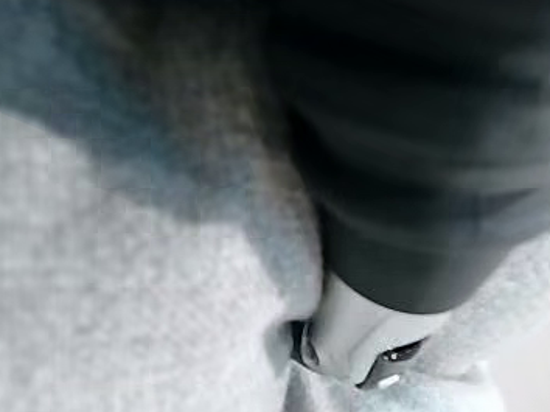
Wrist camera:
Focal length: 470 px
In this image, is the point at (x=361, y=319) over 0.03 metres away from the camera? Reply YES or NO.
YES.
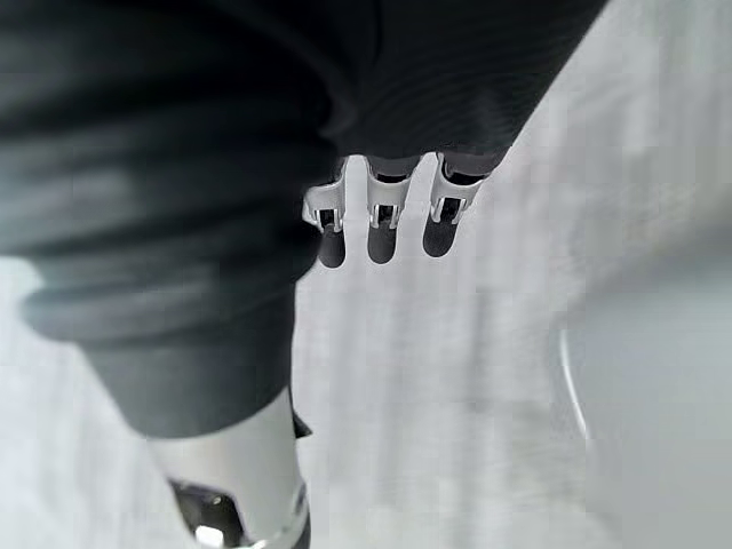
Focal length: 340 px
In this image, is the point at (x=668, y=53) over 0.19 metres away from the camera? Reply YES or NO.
YES.
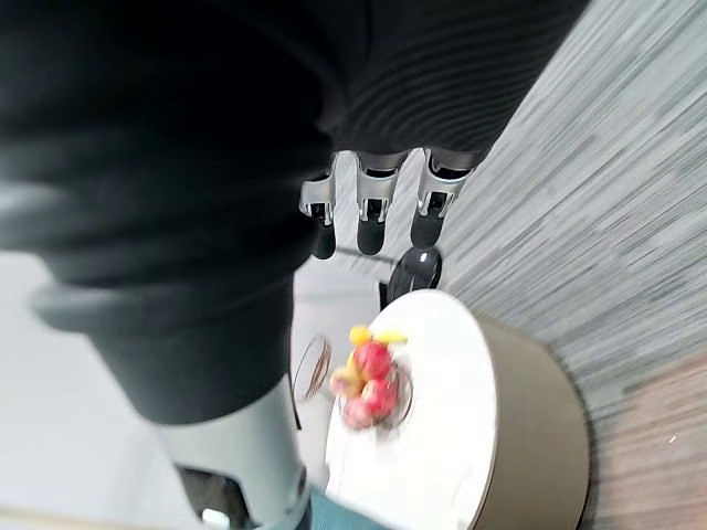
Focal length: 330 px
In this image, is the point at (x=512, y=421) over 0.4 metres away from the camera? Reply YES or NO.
YES.
